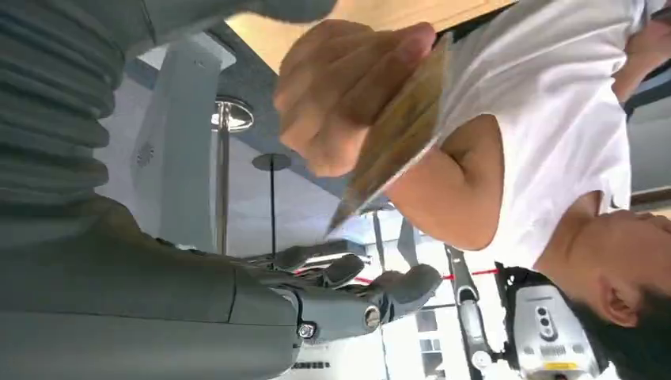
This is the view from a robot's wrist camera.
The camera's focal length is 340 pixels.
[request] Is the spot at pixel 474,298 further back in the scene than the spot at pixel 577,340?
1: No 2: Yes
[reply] 2: Yes
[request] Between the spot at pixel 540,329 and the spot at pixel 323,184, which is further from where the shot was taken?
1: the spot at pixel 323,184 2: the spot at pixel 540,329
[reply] 1: the spot at pixel 323,184
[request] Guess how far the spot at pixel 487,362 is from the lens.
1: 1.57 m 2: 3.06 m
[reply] 1: 1.57 m
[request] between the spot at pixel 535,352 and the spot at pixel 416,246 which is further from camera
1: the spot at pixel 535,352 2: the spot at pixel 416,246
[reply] 2: the spot at pixel 416,246
